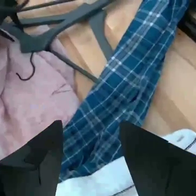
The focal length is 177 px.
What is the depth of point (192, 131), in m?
0.250
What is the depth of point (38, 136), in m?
0.079
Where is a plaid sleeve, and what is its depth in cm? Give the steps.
Location: (122, 98)
Edge pixels: (100, 76), (149, 105)
Size in the image = √((149 − 100)² + (105 − 76)²) = 57 px
Actual size ≈ 10.0 cm
Depth = focal length × actual size / size in the image = 177 × 10.0 / 57 = 31.1 cm
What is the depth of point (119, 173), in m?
0.227
